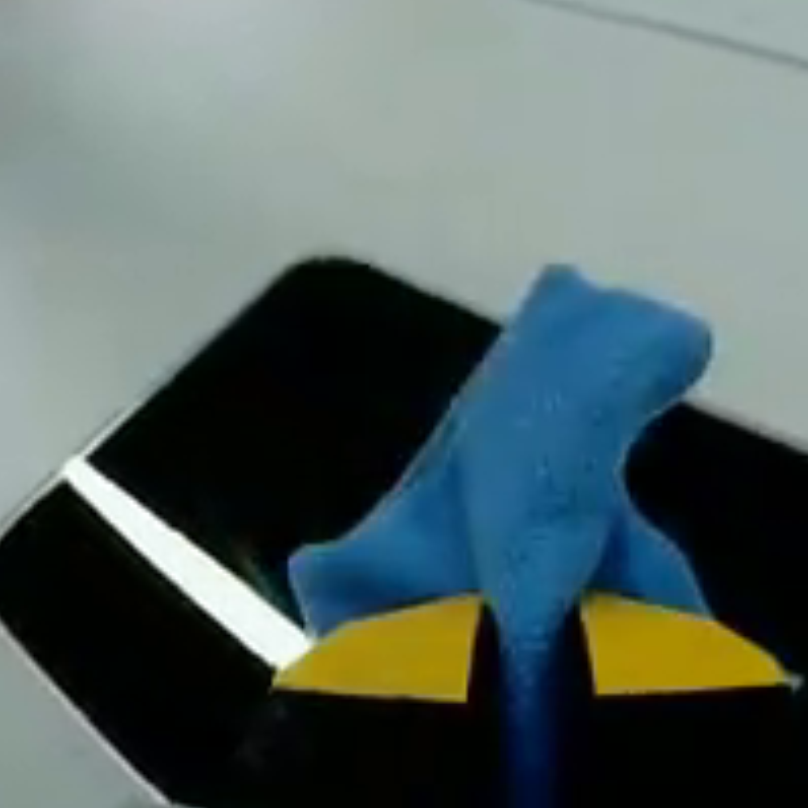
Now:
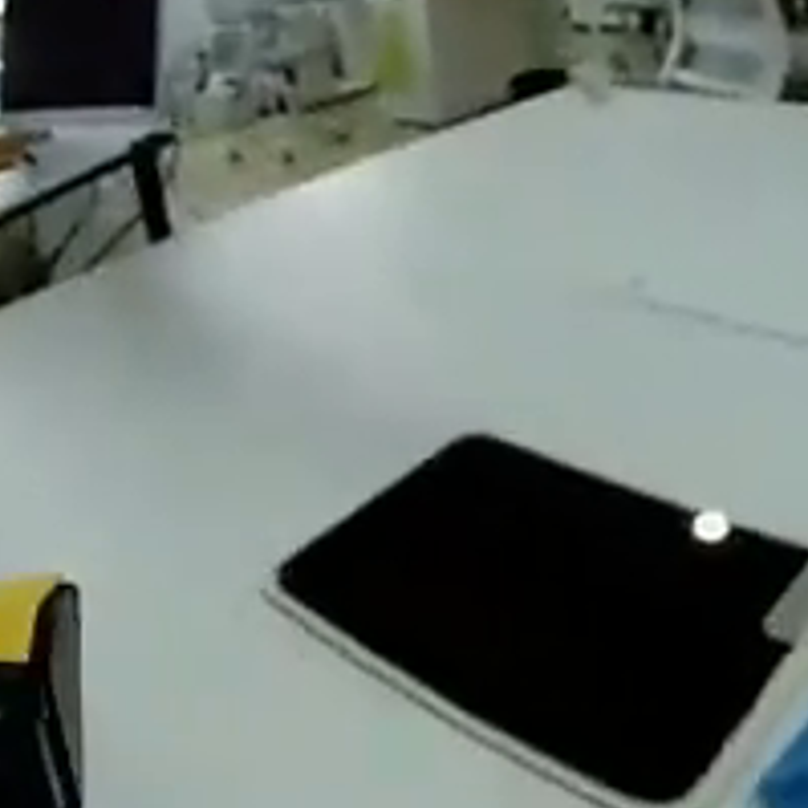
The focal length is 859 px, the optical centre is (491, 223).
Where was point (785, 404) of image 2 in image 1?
out of view
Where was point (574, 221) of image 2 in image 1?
out of view
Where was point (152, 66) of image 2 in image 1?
out of view
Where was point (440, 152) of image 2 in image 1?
out of view
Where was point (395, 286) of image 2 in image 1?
[247, 5]
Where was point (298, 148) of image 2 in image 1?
out of view
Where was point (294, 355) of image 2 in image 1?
[92, 122]
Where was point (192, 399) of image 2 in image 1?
out of view
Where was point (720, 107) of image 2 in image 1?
out of view
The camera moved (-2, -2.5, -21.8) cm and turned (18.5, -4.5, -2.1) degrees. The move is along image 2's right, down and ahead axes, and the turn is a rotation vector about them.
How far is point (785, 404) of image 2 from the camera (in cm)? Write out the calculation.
In image 1: out of view, so can't triangulate
Depth by eye ≈ 48.9 cm
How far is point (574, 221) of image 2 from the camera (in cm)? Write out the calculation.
In image 1: out of view, so can't triangulate
Depth by eye ≈ 81.3 cm
